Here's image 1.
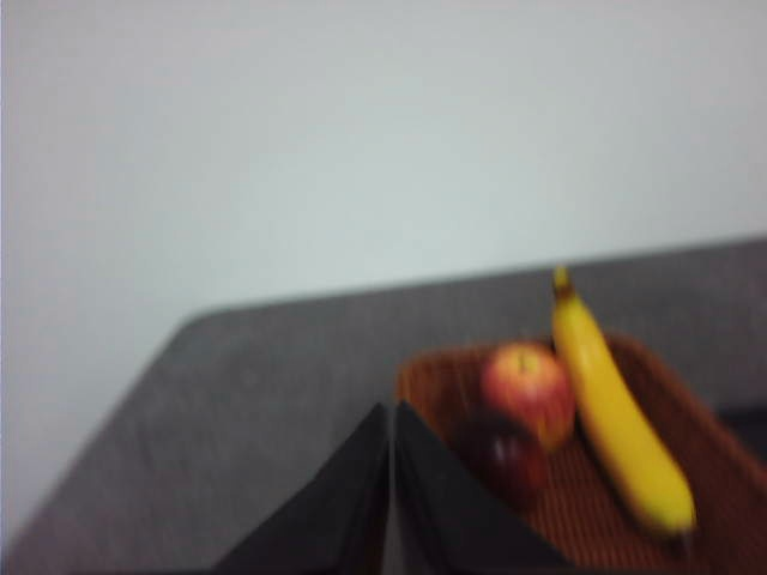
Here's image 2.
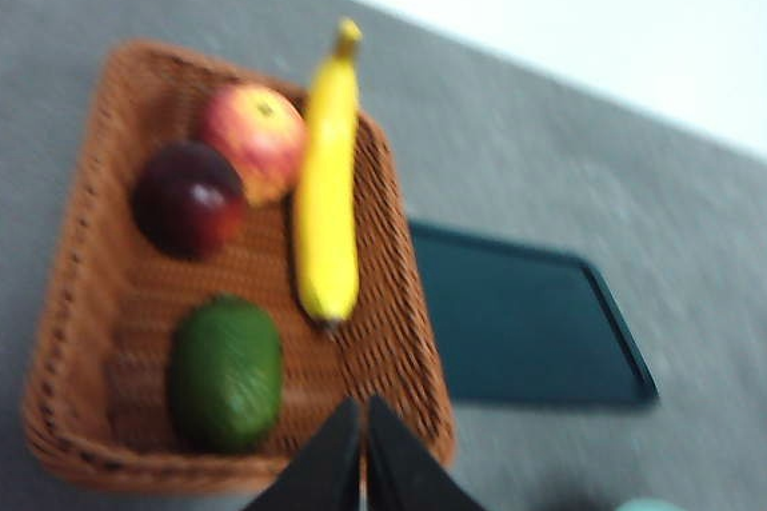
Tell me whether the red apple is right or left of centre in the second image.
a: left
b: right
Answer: a: left
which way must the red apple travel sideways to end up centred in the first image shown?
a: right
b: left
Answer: b: left
